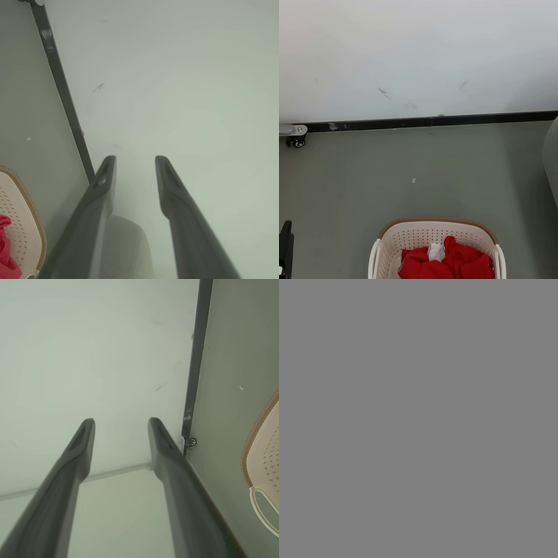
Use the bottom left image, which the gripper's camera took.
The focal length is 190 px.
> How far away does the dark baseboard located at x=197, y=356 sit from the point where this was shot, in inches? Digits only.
32.5
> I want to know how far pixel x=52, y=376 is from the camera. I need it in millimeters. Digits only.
686
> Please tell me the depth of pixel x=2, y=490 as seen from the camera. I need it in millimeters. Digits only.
909
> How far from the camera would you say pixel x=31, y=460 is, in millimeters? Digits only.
861
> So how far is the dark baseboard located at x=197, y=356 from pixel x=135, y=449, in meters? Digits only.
0.541
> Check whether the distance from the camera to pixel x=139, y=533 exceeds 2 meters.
no
